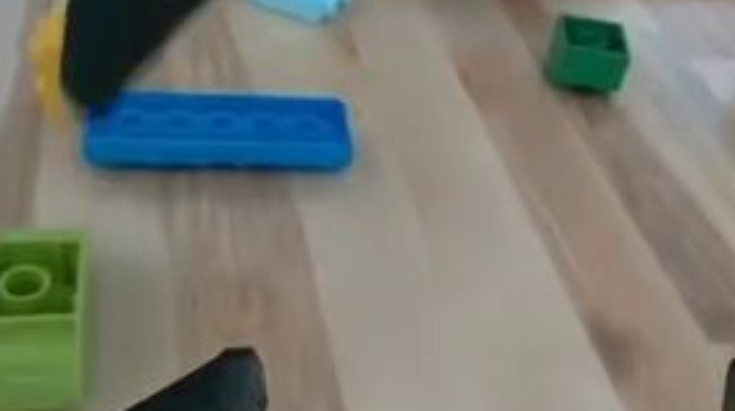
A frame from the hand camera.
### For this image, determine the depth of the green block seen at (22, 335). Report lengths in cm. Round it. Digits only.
23

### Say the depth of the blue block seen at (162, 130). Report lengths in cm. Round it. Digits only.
31

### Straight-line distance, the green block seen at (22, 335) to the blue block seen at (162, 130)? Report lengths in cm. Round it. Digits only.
11

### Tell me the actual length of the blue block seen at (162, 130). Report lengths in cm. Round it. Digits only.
10

